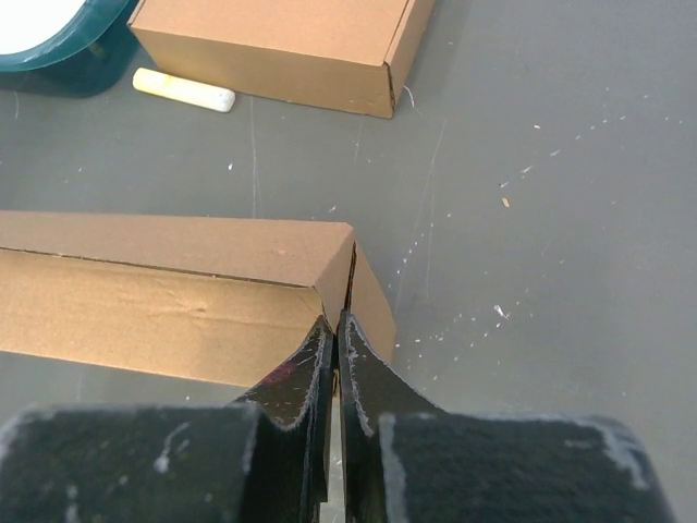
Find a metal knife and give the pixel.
The camera can't see the metal knife from here.
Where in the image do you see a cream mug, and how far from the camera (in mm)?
I don't see any cream mug in this image.
The surface at 661,125 from the surface at 441,50, distance?
198 mm
Where in the image can you see any box?
163,283
